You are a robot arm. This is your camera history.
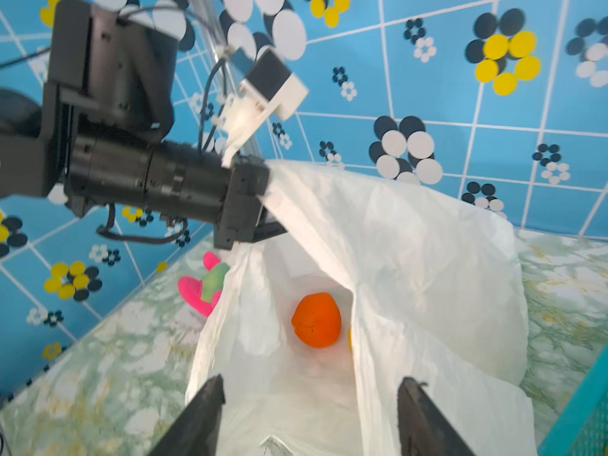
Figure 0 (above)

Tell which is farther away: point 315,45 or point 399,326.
Point 315,45
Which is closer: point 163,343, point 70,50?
Point 70,50
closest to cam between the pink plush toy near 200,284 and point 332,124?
The pink plush toy near 200,284
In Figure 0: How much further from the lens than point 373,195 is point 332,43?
Approximately 34.3 cm
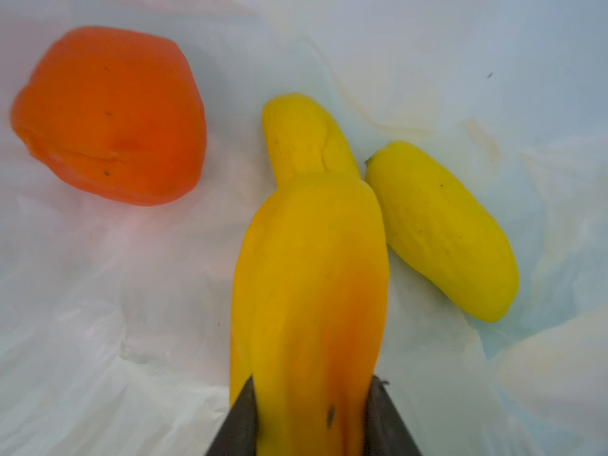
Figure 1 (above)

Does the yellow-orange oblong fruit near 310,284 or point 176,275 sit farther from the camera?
Point 176,275
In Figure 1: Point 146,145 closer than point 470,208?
Yes
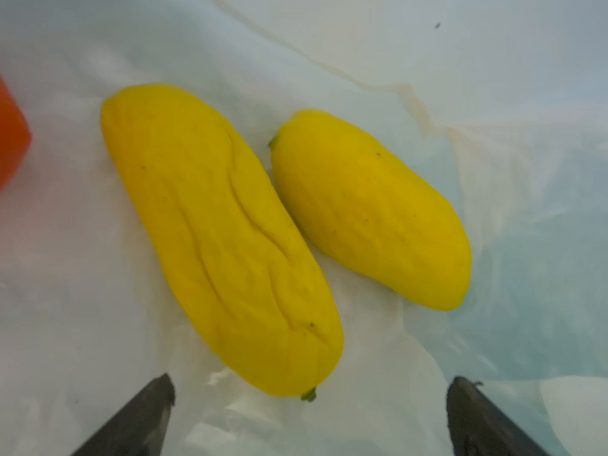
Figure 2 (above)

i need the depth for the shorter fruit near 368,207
Approximately 12.8 cm
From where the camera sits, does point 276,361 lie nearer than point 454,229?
Yes
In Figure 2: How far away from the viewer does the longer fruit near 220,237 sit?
Approximately 10.6 cm
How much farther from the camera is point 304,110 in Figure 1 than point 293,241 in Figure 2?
5.4 cm
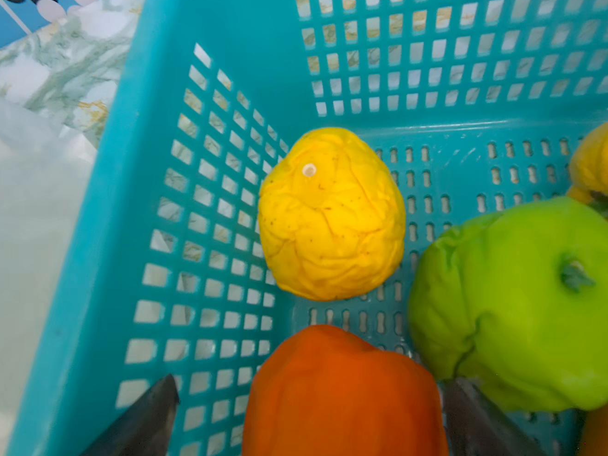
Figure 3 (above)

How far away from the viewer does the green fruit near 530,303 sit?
Approximately 8.9 cm
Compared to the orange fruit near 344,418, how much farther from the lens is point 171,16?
Approximately 2.6 cm
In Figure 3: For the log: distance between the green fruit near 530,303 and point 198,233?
Approximately 11.0 cm
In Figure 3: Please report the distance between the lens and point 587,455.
Approximately 11.4 cm
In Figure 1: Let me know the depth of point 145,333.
Approximately 15.8 cm
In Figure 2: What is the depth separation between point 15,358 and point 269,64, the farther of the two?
Approximately 6.3 cm
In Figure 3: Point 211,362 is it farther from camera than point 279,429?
Yes
